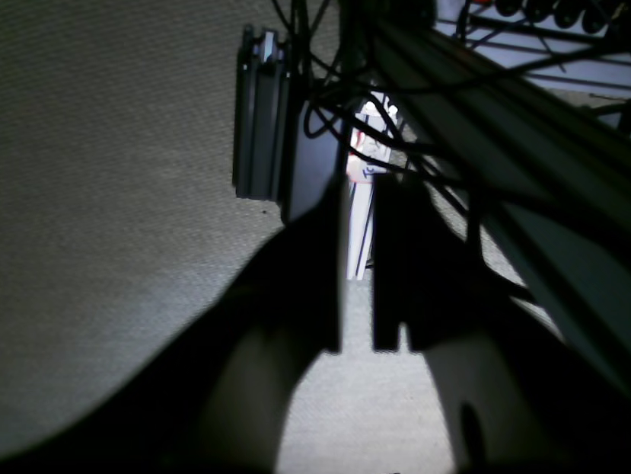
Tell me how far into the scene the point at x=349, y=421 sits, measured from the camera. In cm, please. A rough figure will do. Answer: 107
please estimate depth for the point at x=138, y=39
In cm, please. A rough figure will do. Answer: 54
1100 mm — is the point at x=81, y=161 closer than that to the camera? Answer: Yes
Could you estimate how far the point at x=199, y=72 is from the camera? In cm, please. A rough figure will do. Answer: 57
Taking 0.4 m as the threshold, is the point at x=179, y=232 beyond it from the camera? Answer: Yes
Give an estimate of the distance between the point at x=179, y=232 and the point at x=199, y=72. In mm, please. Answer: 260
